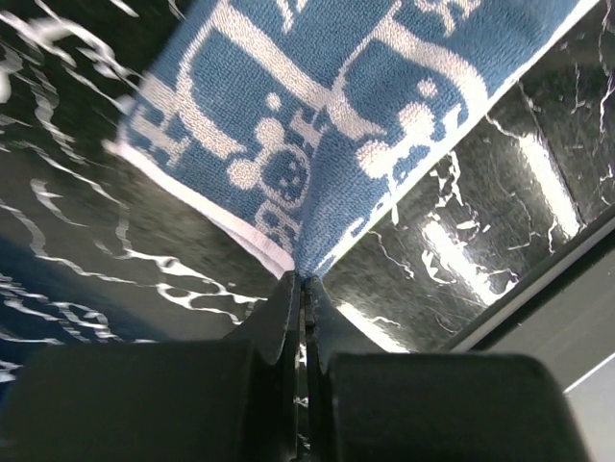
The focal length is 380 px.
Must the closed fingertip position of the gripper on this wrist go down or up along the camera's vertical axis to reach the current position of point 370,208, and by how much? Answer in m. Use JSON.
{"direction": "up", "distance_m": 0.030}

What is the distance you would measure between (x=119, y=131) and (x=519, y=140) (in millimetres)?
222

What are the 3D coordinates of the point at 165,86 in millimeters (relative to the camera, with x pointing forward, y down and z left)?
(163, -65, 63)

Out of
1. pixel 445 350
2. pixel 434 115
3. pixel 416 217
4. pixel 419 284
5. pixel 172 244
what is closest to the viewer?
pixel 434 115

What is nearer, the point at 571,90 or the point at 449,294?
the point at 571,90

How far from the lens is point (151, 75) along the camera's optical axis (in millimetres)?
162

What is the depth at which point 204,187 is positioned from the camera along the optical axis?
180 mm

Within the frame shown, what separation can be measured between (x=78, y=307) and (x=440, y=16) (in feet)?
0.745

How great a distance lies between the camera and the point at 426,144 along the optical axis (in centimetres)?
14.8

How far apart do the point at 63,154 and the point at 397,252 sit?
7.43 inches

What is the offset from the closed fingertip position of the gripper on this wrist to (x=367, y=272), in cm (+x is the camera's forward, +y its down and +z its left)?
(9.2, 0.5, -4.0)

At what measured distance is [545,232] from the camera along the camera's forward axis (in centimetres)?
26.5

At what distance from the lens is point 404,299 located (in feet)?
0.850

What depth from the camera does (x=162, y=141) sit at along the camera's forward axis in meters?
0.171

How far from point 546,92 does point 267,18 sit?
0.545 feet

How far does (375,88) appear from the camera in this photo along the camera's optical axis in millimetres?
154

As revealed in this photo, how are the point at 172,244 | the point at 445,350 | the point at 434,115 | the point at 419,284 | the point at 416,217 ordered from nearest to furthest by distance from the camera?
1. the point at 434,115
2. the point at 172,244
3. the point at 416,217
4. the point at 419,284
5. the point at 445,350

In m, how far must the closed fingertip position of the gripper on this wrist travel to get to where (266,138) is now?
0.071

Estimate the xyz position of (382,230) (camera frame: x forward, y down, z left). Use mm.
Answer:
(230, -2, -45)

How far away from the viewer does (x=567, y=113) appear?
0.225 meters

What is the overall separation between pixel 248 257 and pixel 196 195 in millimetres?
50

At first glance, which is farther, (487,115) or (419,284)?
(419,284)

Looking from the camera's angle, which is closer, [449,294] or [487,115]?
[487,115]

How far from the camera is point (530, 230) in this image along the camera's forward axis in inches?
10.25

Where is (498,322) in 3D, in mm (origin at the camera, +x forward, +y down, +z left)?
(295, 70, -150)

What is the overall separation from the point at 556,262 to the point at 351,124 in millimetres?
223

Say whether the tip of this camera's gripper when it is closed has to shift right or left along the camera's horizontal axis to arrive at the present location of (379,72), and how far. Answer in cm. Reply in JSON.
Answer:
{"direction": "right", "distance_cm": 3.1}
